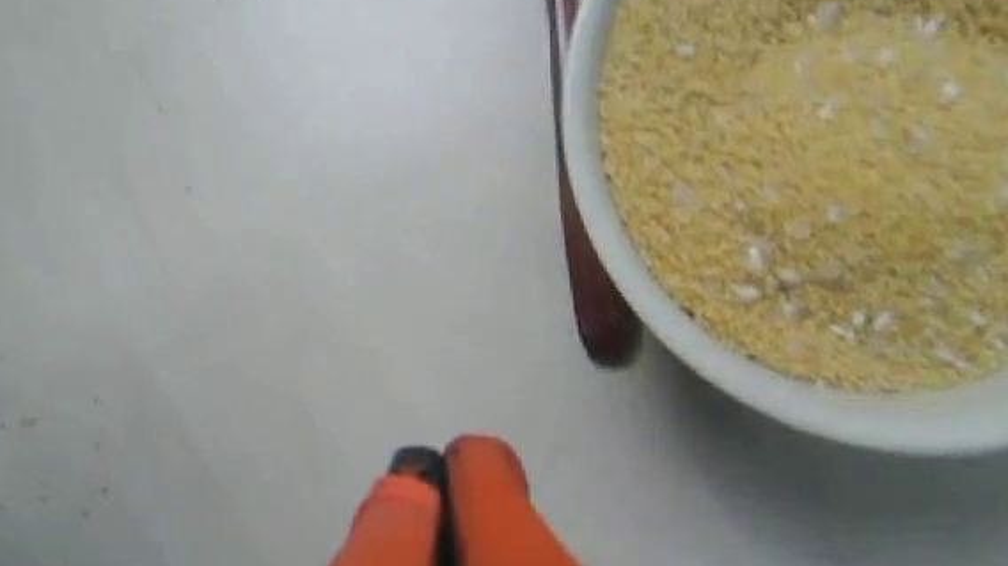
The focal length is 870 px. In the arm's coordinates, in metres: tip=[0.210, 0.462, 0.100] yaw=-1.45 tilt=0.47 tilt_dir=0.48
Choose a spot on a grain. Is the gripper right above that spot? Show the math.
Grain: at (804, 153)
Spot straight below the gripper: (507, 444)
Error right in the image ≈ 0.062 m
Error up in the image ≈ 0.064 m
Image right, in the arm's axes = (cos(yaw), sin(yaw)) = (cos(-1.45), sin(-1.45)) = (0.121, -0.993)
Image up, in the arm's axes = (-sin(yaw), cos(yaw)) = (0.993, 0.121)
Move = error right × image right + error up × image up = 0.062 × (0.121, -0.993) + 0.064 × (0.993, 0.121) = (0.071, -0.054) m
New position = tip + move = (0.210, 0.462) + (0.071, -0.054) = (0.281, 0.408) m
Distance to move = √(0.071² + (-0.054)²) = 0.089 m
Lined up (within 0.02 m)? 0.089 ≥ 0.02, so no
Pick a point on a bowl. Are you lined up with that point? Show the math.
Bowl: at (955, 421)
Spot straight below the gripper: (507, 444)
Error right in the image ≈ 0.085 m
Error up in the image ≈ 0.013 m
Image right, in the arm's axes = (cos(yaw), sin(yaw)) = (cos(-1.45), sin(-1.45)) = (0.121, -0.993)
Image up, in the arm's axes = (-sin(yaw), cos(yaw)) = (0.993, 0.121)
Move = error right × image right + error up × image up = 0.085 × (0.121, -0.993) + 0.013 × (0.993, 0.121) = (0.023, -0.083) m
New position = tip + move = (0.210, 0.462) + (0.023, -0.083) = (0.233, 0.379) m
Distance to move = √(0.023² + (-0.083)²) = 0.086 m
Lined up (within 0.02 m)? 0.086 ≥ 0.02, so no
